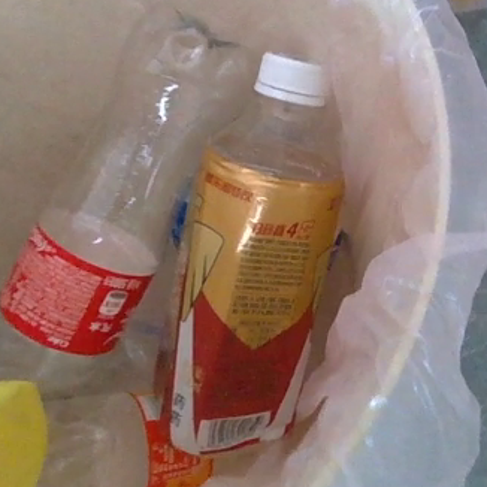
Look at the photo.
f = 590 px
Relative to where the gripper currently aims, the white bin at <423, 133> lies 3.1 cm right and 1.6 cm up.
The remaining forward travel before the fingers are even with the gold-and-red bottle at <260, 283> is 13.0 cm.
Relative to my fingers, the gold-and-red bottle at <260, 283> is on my left.
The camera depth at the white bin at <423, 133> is 16.0 cm.
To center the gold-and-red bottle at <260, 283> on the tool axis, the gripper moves 2.0 cm left and 6.8 cm down.
